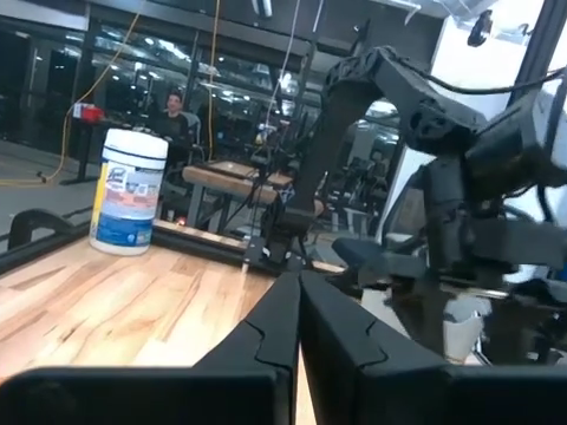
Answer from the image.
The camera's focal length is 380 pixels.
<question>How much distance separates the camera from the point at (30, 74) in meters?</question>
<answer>Its depth is about 4.61 m.</answer>
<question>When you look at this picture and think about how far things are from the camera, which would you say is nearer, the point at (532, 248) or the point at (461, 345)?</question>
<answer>The closer one is the point at (532, 248).</answer>
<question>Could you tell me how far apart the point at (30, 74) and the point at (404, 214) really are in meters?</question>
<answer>Best guess: 4.77 m.</answer>
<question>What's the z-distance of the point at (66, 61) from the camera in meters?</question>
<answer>4.63 m from the camera.</answer>
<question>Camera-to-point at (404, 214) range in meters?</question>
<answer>I'd say 2.65 m.</answer>
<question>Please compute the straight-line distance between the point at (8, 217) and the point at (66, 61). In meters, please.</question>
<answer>Approximately 2.52 m.</answer>
